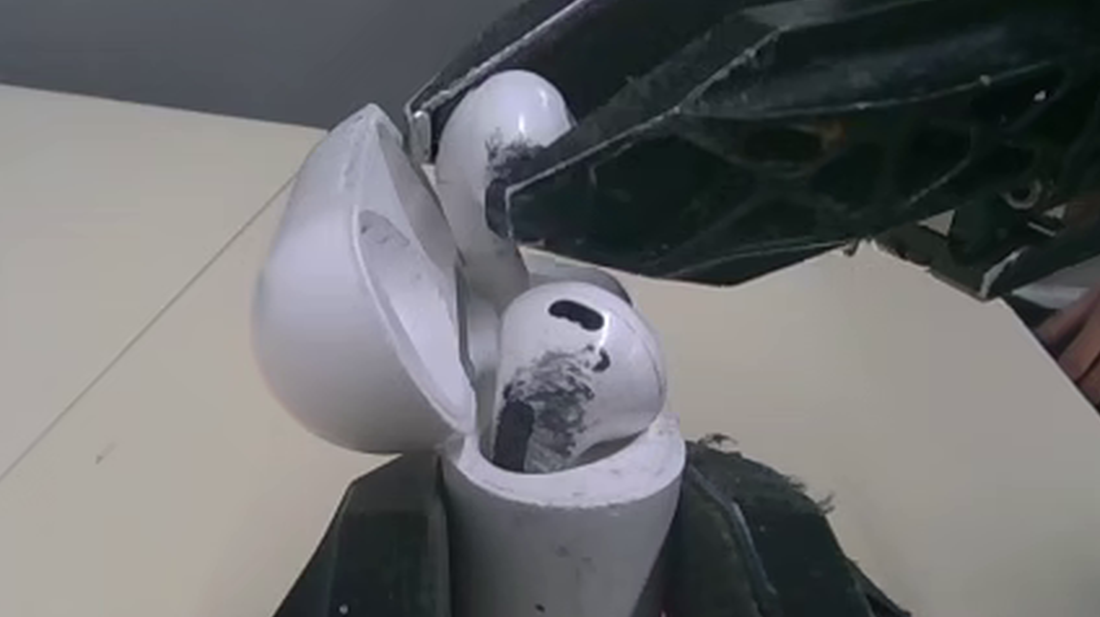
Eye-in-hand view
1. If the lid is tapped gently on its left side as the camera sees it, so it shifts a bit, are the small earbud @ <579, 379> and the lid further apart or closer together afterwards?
closer together
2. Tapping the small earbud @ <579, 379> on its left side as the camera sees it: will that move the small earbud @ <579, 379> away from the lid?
yes
